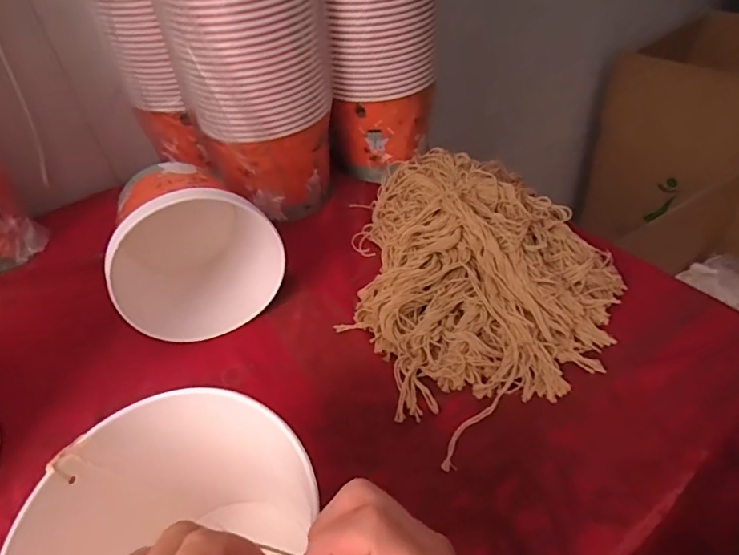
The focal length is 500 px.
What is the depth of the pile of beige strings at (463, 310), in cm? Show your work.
Edge pixels: (399, 164), (555, 401)
Physical size: about 30.4 cm
Apparent size = sqrt((555 - 399)^2 + (401 - 164)^2) = 284 px
Depth = focal length * physical size / apparent size = 500 * 30.4 / 284 = 53.5 cm
